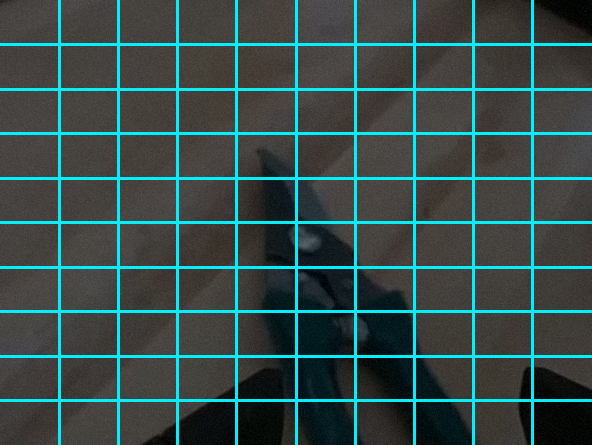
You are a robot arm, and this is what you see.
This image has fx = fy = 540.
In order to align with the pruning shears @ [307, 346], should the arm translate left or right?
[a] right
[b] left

b

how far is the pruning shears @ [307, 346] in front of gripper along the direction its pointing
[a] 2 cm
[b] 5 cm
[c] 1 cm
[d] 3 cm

b

